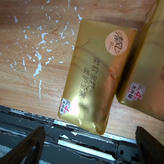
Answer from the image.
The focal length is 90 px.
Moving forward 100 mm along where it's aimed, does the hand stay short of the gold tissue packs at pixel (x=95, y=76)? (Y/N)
N.
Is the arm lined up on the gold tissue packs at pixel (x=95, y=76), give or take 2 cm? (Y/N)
N.
